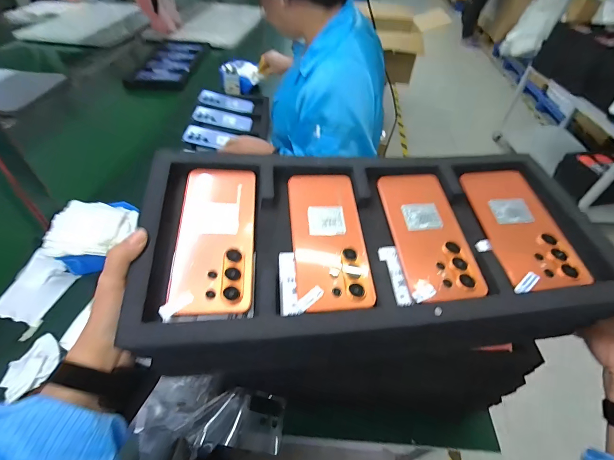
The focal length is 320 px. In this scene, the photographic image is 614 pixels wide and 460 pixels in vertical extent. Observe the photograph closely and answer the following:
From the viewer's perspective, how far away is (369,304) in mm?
310

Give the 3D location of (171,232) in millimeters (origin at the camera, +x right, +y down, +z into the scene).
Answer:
(-141, 3, 330)

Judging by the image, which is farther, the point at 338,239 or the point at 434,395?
the point at 434,395

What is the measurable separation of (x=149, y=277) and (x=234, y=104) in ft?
2.914

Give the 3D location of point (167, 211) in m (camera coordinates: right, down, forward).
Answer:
(-0.149, -0.020, 0.338)

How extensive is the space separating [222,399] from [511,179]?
50.5cm

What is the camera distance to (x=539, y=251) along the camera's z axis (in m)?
0.334

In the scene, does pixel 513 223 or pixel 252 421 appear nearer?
pixel 513 223

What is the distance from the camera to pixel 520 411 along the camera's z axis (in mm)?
1046

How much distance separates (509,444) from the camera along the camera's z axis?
1.032 metres

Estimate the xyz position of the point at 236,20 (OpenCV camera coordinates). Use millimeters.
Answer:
(-473, -1407, 2121)

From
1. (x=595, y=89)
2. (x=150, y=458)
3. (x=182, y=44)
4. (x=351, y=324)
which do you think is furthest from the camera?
(x=595, y=89)

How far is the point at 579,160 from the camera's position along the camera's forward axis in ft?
5.526

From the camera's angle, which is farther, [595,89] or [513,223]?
[595,89]

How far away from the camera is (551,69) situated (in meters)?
1.924

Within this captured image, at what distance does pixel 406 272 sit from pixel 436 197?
11.6 cm

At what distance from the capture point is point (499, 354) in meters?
0.534

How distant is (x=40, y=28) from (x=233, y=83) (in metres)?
1.500

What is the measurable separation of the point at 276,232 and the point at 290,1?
57.5 cm

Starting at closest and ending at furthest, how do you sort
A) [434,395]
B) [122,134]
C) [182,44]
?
[434,395] < [122,134] < [182,44]

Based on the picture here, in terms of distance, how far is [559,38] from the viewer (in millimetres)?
1815

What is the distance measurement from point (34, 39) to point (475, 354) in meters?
2.463

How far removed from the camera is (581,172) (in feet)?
5.537
